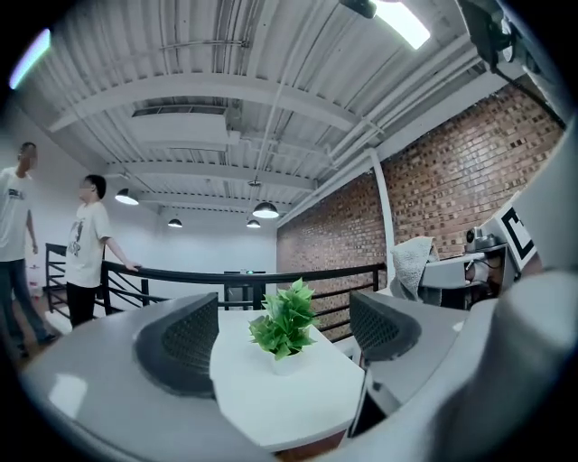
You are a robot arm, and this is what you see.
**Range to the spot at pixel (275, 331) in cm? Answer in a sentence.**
I'd say 32.2 cm.

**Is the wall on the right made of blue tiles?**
No, it's brown brick.

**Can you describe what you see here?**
It's a fisheye view of an indoor space with a table and chairs, a railing, hanging lamps and two people standing on the left.

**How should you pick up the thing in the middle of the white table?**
Gently by its pot, keeping it upright.

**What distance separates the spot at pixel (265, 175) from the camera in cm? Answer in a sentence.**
It's roughly 298.7 cm from the lens.

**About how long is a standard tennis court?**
A tennis court is about 23.8 metres long.

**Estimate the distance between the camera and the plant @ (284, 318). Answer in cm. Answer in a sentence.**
The camera is 35.6 cm from the plant @ (284, 318).

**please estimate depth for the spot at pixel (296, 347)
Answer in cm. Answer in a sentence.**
I'd say 31.3 cm.

